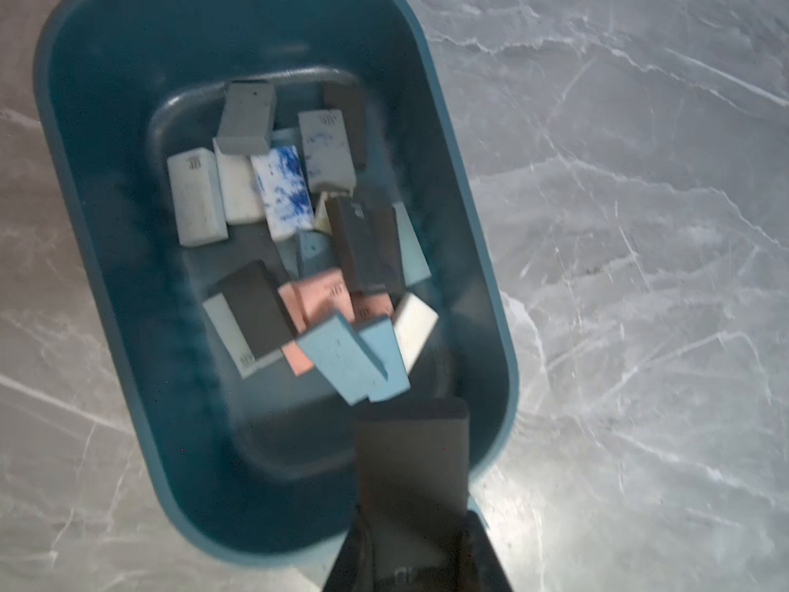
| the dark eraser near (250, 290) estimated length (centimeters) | 4.4 |
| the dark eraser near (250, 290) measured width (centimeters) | 2.7 |
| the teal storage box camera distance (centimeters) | 18.2 |
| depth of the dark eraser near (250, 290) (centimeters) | 20.1 |
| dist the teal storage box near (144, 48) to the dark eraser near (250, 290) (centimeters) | 11.7 |
